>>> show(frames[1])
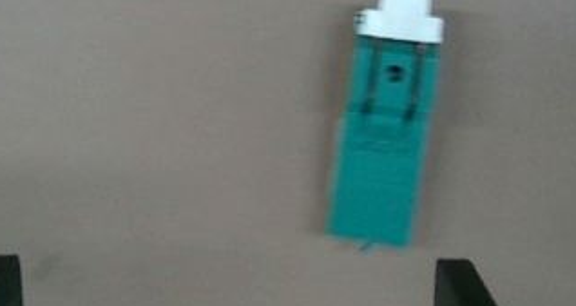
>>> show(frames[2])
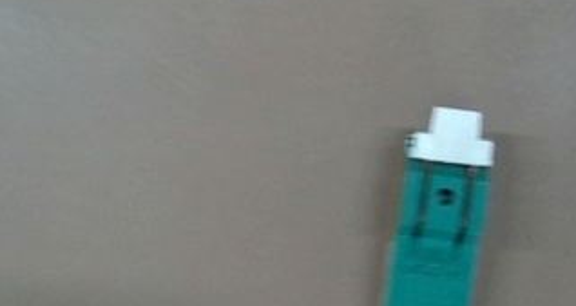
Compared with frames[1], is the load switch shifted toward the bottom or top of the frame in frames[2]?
bottom
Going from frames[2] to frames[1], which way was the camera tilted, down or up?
down
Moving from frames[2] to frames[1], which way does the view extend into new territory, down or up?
down
